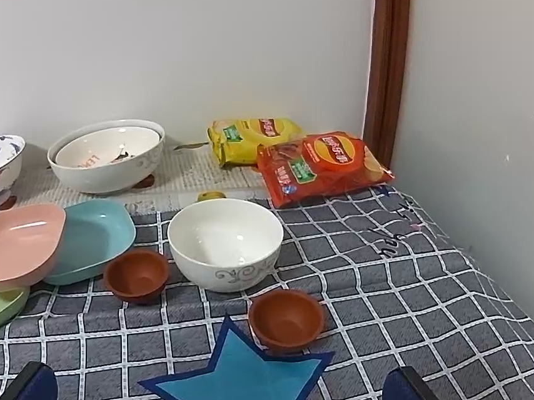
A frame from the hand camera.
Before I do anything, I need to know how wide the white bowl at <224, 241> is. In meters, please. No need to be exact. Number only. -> 0.12
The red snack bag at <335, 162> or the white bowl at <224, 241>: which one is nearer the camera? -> white bowl
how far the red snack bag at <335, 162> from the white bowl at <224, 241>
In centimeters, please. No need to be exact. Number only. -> 22
